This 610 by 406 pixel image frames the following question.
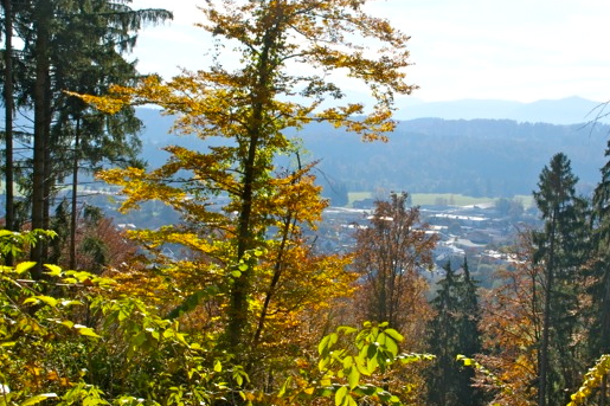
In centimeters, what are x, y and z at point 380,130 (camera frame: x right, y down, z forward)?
(107, -102, 855)

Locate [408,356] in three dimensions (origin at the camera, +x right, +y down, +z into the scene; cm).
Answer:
(47, 70, 275)

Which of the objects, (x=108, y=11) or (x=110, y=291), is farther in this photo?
(x=108, y=11)

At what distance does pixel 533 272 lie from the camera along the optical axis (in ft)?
61.9

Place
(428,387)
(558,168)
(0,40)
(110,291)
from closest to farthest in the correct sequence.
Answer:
(110,291) < (0,40) < (558,168) < (428,387)

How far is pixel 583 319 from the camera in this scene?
874 inches

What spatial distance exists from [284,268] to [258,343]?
4.59 ft

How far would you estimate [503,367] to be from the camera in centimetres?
1853

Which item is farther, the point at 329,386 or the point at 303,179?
the point at 303,179

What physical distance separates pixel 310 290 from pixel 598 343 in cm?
1419

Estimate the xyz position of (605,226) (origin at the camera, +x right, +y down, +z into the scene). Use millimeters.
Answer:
(9885, 778, 19442)

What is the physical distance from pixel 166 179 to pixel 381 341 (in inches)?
282

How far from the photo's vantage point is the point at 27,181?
1346cm

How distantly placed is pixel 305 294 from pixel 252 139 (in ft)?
7.37

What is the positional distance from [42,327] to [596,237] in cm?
2052

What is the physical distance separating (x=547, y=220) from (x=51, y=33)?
15558 millimetres

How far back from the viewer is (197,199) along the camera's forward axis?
29.0 feet

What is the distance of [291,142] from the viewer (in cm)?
866

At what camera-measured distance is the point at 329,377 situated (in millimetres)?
2599

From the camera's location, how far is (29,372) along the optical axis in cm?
265

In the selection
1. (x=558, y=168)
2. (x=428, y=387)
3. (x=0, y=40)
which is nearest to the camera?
(x=0, y=40)

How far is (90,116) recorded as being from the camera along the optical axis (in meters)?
13.5

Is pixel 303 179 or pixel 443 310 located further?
pixel 443 310
